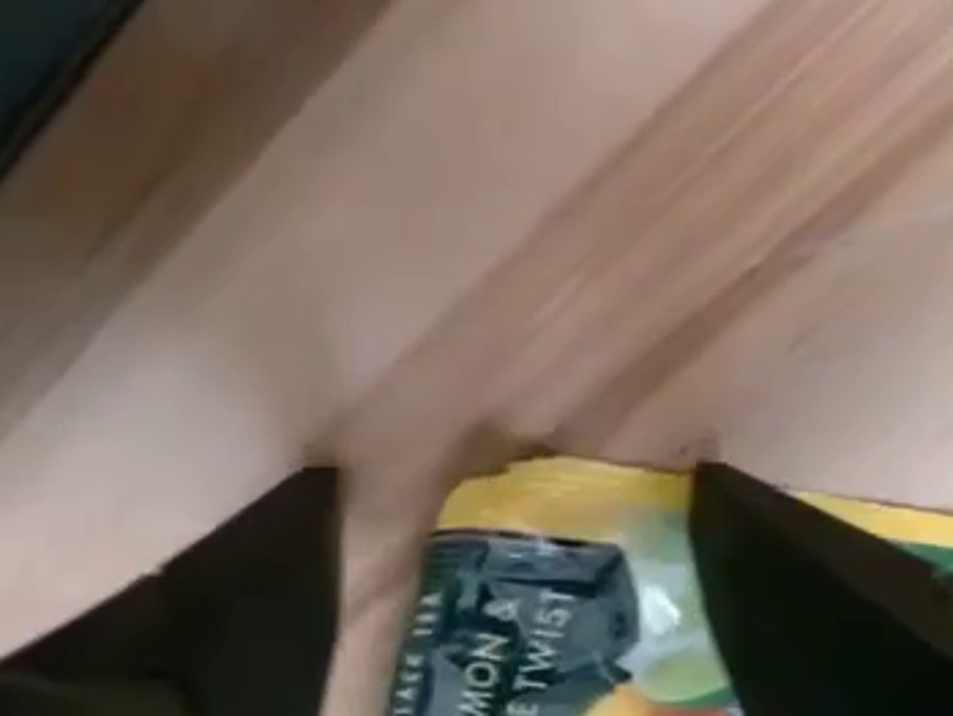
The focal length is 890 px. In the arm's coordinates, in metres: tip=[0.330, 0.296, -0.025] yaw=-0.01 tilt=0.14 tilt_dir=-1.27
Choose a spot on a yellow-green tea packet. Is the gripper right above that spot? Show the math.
Yellow-green tea packet: pixel (577, 673)
Going straight down, the gripper lands at: (523, 509)
Offset right in the image ≈ 0.004 m
Offset up in the image ≈ -0.008 m
Image right, in the arm's axes = (cos(yaw), sin(yaw)) = (cos(-0.01), sin(-0.01)) = (1.000, -0.010)
Image up, in the arm's axes = (-sin(yaw), cos(yaw)) = (0.010, 1.000)
Move = offset right × image right + offset up × image up = 0.004 × (1.000, -0.010) + (-0.008) × (0.010, 1.000) = (0.004, -0.008) m
Target = tip + move = (0.330, 0.296) + (0.004, -0.008) = (0.334, 0.288) m
Length of the move = √(0.004² + (-0.008)²) = 0.009 m
Lined up (within 0.02 m)? 0.009 < 0.02, so yes
